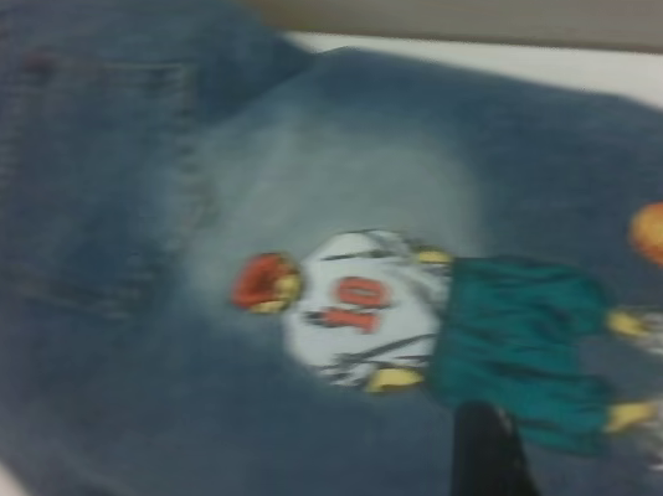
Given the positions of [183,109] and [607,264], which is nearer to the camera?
[607,264]

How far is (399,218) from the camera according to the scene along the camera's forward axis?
270 mm

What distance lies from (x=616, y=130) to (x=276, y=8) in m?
0.22

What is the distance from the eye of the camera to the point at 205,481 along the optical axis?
25.7 centimetres

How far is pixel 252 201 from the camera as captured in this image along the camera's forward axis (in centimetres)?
30.3

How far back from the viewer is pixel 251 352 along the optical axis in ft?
0.89

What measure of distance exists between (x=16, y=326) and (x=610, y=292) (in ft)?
0.79

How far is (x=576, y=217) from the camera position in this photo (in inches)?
10.05

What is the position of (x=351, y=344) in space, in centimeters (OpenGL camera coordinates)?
(0.7, -3.3, -25.6)

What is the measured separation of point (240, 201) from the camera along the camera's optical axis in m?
0.31

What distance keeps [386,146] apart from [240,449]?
0.404ft

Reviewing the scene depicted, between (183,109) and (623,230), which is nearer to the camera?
(623,230)

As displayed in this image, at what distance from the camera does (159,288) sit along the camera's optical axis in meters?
0.31

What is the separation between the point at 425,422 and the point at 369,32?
24.1 cm

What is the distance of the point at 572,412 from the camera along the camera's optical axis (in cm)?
22.6

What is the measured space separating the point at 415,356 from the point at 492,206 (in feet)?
0.20

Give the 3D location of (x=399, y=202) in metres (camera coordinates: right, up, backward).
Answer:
(0.025, 0.016, -0.274)

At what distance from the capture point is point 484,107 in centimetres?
28.4

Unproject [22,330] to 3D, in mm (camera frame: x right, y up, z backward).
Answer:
(-132, -35, -326)

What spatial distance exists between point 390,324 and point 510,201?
60 mm

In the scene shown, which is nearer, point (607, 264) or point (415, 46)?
point (607, 264)
